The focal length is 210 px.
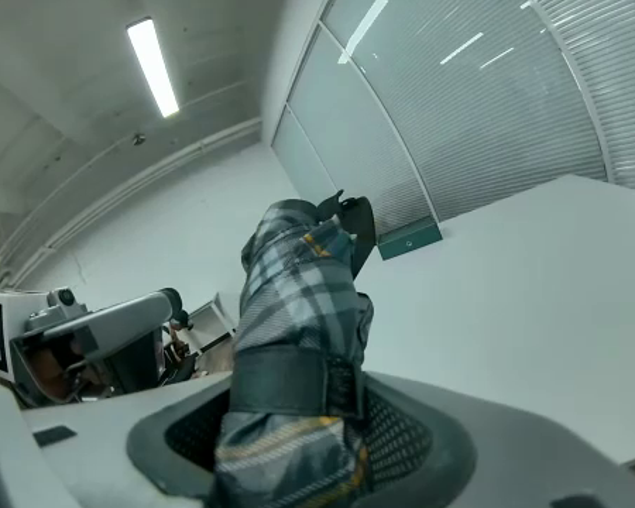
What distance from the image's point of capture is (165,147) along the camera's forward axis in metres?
2.280

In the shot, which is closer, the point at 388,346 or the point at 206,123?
the point at 388,346

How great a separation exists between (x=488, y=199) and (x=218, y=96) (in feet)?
10.163

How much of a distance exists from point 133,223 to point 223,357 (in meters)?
2.181

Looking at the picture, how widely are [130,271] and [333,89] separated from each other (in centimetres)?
321.1

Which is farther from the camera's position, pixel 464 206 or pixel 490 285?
pixel 464 206

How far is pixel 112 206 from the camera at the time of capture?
75.51 inches

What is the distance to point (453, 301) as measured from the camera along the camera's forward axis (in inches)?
16.10

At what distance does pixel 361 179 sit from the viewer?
181.6cm

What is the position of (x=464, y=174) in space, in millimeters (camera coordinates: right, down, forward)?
(843, -456, 1058)

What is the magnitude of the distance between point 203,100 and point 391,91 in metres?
2.381

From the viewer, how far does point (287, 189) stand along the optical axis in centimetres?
298.7

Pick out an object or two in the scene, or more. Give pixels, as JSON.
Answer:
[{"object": "umbrella", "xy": [297, 305]}]

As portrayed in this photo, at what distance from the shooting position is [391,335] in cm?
42.2

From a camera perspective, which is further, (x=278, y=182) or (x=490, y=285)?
(x=278, y=182)

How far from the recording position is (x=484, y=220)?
2.150ft

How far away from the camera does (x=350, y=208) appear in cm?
116.4

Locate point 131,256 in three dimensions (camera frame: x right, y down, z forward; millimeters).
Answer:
(-2519, 14, 2321)
